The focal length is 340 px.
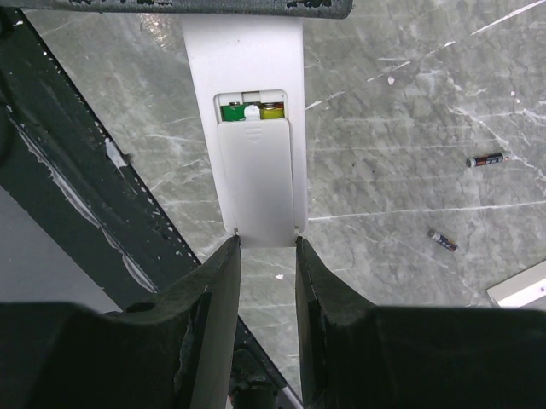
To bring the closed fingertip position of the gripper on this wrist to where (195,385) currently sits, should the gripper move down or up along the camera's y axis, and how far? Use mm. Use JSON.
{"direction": "down", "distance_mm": 20}

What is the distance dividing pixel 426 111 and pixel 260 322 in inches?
12.49

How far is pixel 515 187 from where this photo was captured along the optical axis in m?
0.366

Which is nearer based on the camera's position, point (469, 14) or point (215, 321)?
point (215, 321)

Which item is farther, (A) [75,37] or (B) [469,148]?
(B) [469,148]

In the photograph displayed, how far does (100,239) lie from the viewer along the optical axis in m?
0.357

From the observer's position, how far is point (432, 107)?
317 millimetres

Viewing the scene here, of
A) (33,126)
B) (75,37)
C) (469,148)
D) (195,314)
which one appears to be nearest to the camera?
(195,314)

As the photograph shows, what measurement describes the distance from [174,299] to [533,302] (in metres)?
0.532

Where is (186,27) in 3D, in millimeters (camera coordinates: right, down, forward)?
(-27, -51, 96)

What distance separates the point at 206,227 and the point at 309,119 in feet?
0.516

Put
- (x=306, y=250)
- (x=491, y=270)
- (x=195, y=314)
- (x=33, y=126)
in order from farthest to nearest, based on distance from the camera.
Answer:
(x=491, y=270) > (x=33, y=126) > (x=306, y=250) > (x=195, y=314)

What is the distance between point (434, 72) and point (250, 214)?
25.4 centimetres

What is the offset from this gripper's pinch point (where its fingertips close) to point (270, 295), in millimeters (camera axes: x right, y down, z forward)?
(-6, 96, 267)

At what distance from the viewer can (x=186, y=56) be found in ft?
0.925

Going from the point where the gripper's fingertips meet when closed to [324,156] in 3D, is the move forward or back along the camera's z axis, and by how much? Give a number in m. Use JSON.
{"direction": "forward", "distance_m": 0.184}

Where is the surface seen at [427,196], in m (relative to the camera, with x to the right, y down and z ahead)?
(0.161, -0.007, 0.364)

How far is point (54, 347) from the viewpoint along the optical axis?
0.032m

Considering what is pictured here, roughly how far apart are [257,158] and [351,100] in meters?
0.216

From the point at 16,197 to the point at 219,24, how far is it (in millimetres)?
337

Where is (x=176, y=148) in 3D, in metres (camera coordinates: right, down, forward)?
(-0.098, -0.052, 0.320)

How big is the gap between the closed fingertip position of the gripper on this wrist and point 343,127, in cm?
20.5

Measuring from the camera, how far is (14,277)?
373mm

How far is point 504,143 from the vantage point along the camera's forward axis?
34.0 cm

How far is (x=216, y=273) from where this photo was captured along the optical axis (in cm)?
9.8

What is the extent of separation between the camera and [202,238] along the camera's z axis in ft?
1.213
